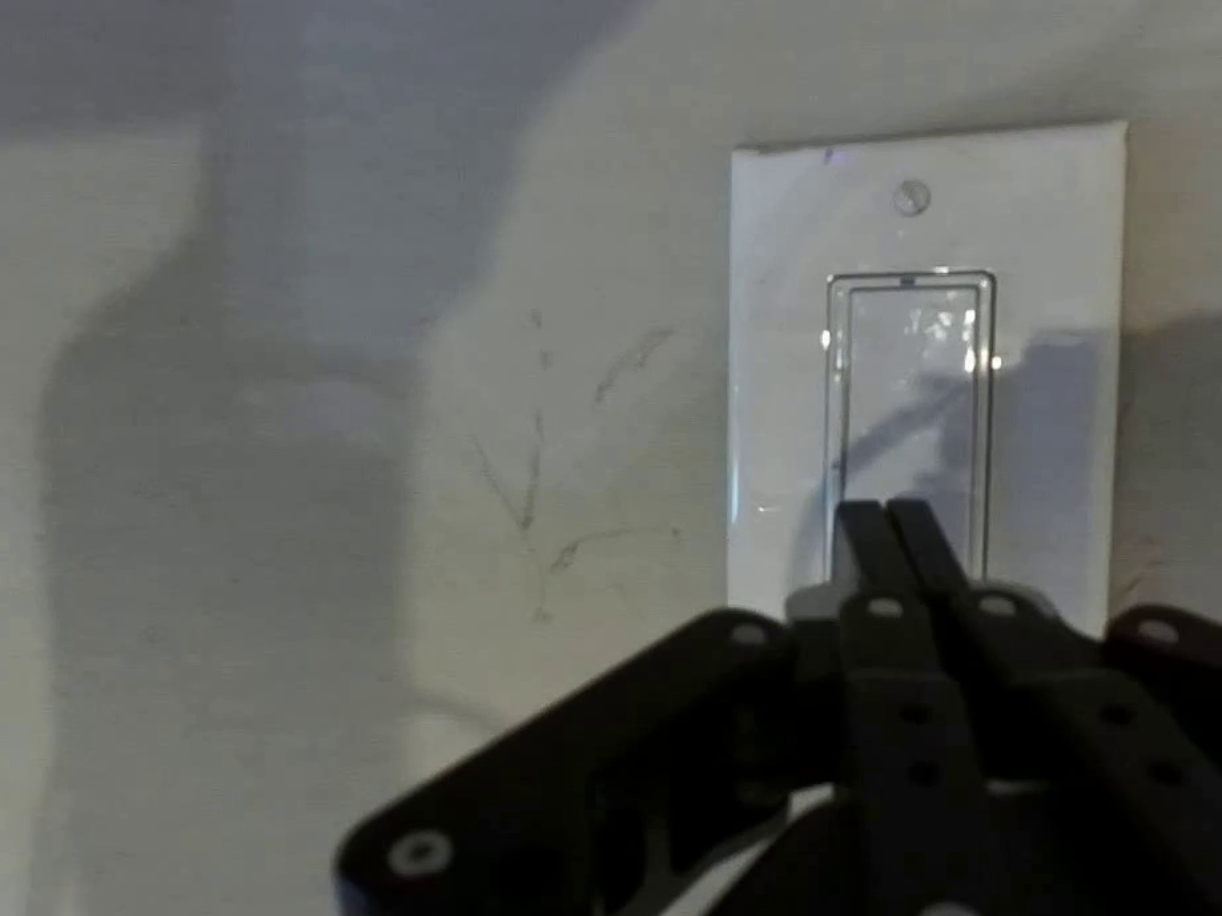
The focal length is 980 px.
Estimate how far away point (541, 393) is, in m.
0.234
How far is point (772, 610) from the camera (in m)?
0.216
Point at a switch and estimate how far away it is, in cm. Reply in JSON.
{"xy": [925, 227], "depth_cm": 19.5}
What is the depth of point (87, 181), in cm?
27.0
